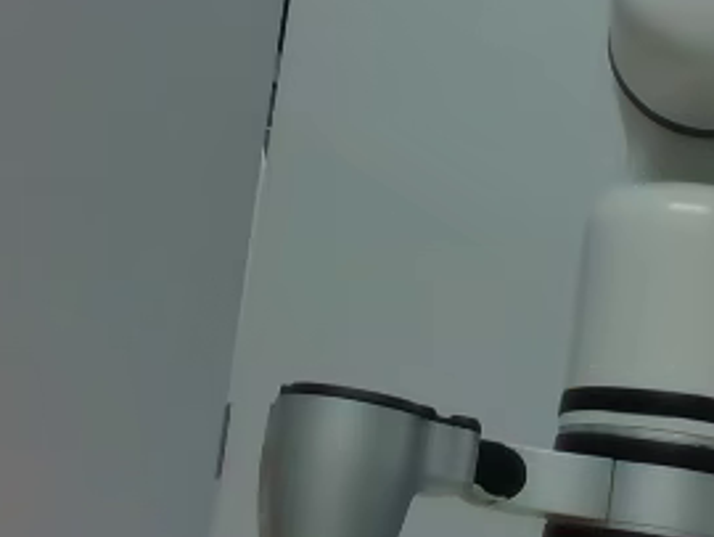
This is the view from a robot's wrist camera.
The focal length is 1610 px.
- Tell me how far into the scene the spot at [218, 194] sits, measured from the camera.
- 92.9 cm
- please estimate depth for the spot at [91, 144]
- 78.4 cm
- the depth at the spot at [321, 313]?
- 97.0 cm
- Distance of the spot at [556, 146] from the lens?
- 95.0 cm
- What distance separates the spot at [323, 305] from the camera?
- 97.0 cm
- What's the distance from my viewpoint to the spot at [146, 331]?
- 86.5 cm
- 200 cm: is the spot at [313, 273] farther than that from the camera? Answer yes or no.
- No
